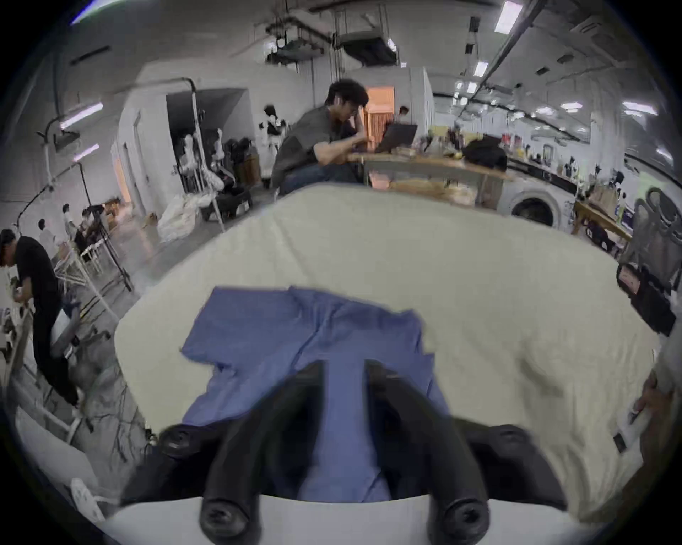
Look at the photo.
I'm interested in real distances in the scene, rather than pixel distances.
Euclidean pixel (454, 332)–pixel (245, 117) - 500.4 cm
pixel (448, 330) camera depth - 26.6 cm
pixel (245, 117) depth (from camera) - 316.7 cm
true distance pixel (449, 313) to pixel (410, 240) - 21.3 cm
